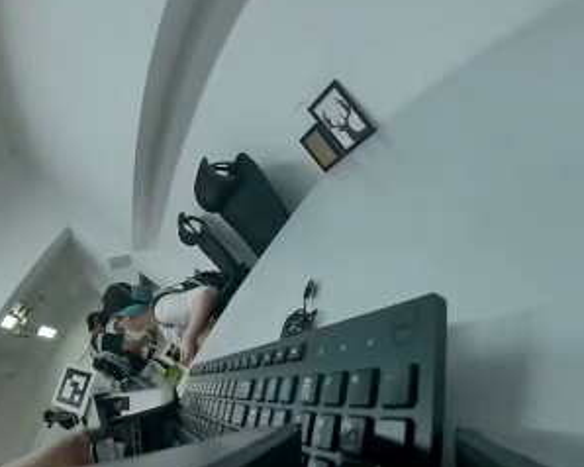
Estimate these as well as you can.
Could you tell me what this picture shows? A tilted wide-angle view of a white table with a computer keyboard up close, dark office chairs along its edge, two small framed items, and people gathered at the far end.
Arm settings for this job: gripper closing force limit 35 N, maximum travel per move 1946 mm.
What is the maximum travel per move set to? The maximum travel per move is set to 1946 mm.
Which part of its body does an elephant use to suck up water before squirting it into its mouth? An elephant uses its trunk to suck up water.
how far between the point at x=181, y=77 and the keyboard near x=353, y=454 1.367 m
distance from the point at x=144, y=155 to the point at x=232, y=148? 0.528 m
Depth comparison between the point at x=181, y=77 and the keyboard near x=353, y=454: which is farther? The point at x=181, y=77
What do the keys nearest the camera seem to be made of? Dark plastic
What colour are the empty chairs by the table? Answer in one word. Black
